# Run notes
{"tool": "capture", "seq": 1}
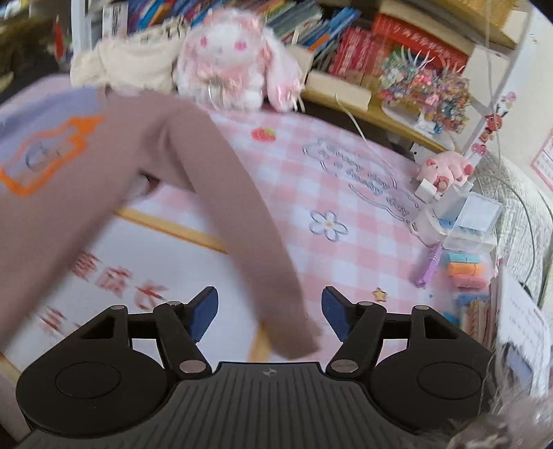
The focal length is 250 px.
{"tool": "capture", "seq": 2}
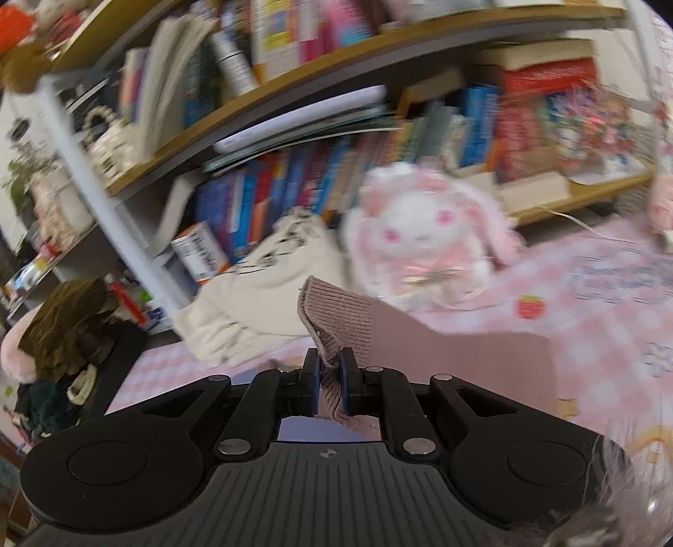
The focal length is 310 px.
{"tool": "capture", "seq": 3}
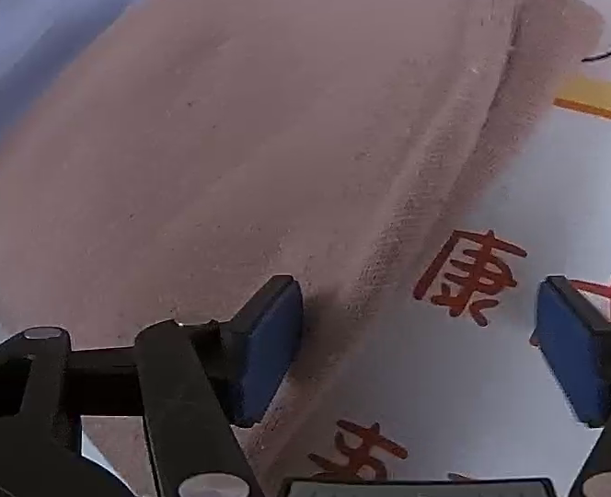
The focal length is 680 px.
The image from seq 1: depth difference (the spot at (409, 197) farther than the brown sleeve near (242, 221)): 9.2 centimeters.
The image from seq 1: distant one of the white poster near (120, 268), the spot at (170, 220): The spot at (170, 220).
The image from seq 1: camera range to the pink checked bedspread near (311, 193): 29.4 centimeters.
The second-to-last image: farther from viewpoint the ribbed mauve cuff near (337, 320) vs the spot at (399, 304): The spot at (399, 304).
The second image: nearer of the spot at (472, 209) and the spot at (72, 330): The spot at (472, 209).
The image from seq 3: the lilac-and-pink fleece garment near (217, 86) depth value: 23.7 centimeters.
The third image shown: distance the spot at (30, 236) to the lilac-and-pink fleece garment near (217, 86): 8.6 centimeters.
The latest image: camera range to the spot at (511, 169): 20.1 centimeters.
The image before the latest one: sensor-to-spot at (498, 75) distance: 35.2 centimeters.
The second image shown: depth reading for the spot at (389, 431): 6.3 centimeters.
